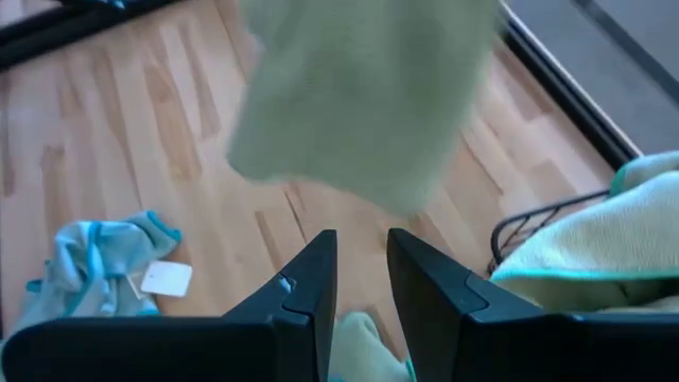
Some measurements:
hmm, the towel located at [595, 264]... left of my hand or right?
right
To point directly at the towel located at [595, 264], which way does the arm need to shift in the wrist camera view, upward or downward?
down
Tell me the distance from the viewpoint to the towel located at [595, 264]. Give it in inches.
8.9 inches
